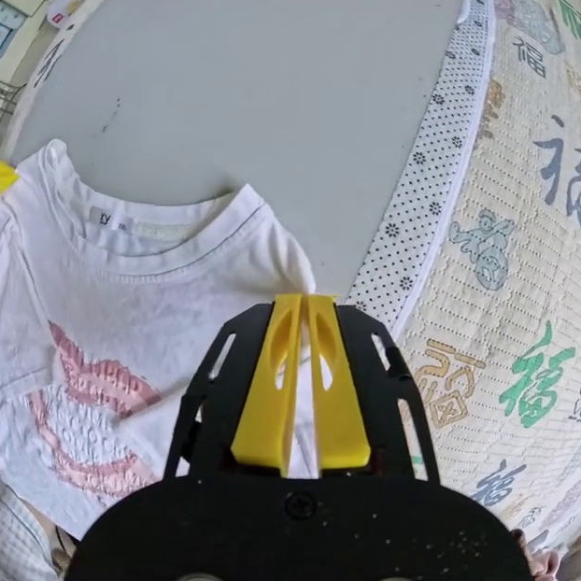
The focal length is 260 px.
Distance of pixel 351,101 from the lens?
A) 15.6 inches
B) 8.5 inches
B
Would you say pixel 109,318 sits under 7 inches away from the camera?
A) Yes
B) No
B
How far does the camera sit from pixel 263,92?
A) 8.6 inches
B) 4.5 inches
A
